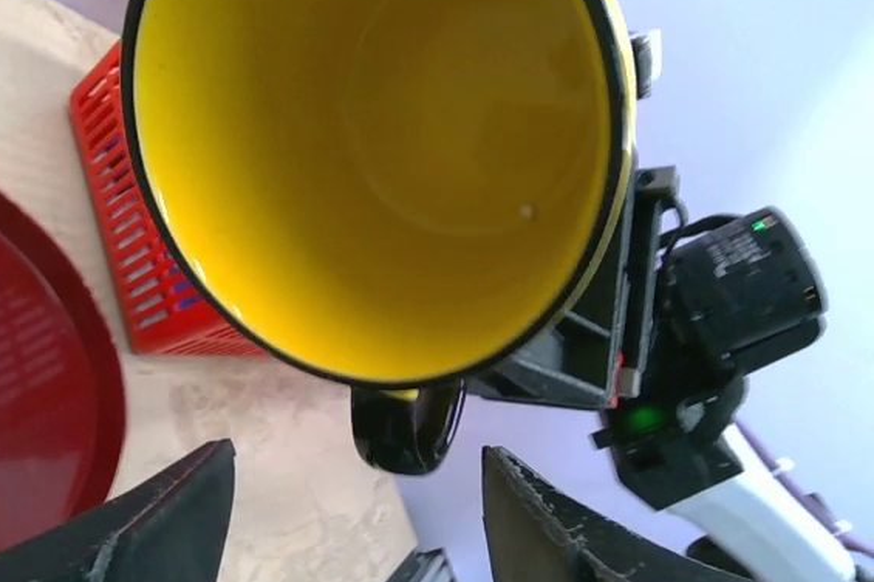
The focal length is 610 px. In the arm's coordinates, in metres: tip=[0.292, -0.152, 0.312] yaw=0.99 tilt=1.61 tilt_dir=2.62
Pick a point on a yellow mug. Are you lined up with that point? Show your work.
Yellow mug: at (384, 163)
Going straight down, the gripper lands at: (355, 452)
Error right in the picture ≈ -0.035 m, ignoring height (the point only appears right of the landing spot because of the viewpoint)
Error up in the picture ≈ 0.058 m
Picture right, in the arm's axes = (cos(yaw), sin(yaw)) = (cos(0.99), sin(0.99)) = (0.549, 0.836)
Picture up, in the arm's axes = (-sin(yaw), cos(yaw)) = (-0.836, 0.549)
Move = error right × picture right + error up × picture up = -0.035 × (0.549, 0.836) + 0.058 × (-0.836, 0.549) = (-0.068, 0.003) m
Goal = tip + move = (0.292, -0.152) + (-0.068, 0.003) = (0.224, -0.149) m
Length of the move = √((-0.068)² + 0.003²) = 0.068 m
Lined up (within 0.02 m)? 0.068 ≥ 0.02, so no
